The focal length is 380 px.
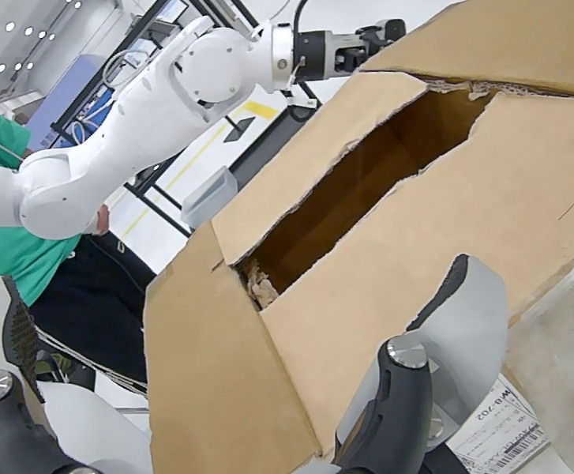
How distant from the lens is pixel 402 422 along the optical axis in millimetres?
74

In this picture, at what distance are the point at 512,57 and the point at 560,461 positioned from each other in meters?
0.270

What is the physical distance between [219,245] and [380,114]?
0.629ft

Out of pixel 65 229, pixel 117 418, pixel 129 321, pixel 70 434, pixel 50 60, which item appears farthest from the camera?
pixel 50 60

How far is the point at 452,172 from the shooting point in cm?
25.0

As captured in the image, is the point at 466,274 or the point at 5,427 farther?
the point at 466,274

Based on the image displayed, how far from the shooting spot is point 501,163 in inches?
9.06

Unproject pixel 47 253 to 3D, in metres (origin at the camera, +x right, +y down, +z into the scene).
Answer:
(-0.539, 0.041, 0.779)

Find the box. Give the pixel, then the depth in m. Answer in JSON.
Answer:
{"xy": [457, 192], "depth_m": 0.238}

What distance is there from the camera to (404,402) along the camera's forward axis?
3.05 inches

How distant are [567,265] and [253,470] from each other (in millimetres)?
178

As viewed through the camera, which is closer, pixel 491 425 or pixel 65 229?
pixel 491 425

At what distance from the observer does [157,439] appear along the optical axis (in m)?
0.249

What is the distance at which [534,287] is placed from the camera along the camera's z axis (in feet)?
0.585

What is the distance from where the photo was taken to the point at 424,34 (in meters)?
0.373

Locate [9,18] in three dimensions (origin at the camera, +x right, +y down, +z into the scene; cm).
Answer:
(-367.7, -291.2, 449.1)

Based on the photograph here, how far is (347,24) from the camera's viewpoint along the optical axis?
10.176 ft

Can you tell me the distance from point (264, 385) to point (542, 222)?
0.564 feet
